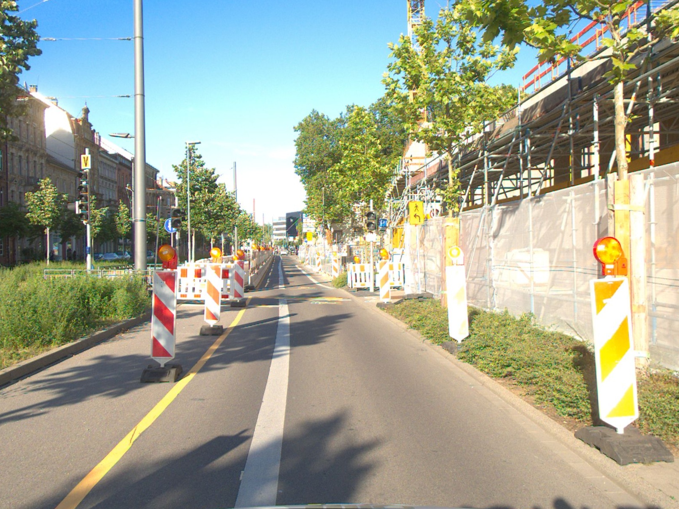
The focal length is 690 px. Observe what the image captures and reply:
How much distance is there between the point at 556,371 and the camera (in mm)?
7592

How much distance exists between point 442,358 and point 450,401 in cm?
301

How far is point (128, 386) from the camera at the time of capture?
25.5ft

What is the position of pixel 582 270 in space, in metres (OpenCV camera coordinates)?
(3.32, 0.21, 9.44)

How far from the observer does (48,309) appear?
10.9m

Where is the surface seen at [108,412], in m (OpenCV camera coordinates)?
(-2.20, 1.44, 6.50)

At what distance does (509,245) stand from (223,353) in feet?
18.4

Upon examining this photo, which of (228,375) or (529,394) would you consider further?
(228,375)

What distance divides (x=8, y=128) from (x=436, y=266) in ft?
41.6

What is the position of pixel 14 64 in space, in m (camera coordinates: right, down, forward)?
(-4.74, -2.65, 9.89)

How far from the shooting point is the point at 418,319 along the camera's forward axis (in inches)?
549

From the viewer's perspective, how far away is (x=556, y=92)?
40.2ft

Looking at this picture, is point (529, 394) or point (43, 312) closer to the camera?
point (529, 394)

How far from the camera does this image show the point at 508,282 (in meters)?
12.9

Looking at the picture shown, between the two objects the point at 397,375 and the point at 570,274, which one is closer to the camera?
the point at 397,375

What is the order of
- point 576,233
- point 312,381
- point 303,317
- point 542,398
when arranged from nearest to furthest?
point 542,398 < point 312,381 < point 576,233 < point 303,317

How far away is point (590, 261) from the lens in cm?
920

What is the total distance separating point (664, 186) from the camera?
24.0 ft

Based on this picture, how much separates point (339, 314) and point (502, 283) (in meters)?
4.97

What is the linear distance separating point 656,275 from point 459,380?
2.48m

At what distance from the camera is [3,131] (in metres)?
10.2

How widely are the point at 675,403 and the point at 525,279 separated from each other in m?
6.61

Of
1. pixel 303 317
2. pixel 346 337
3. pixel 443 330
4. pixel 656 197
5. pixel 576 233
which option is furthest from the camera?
pixel 303 317
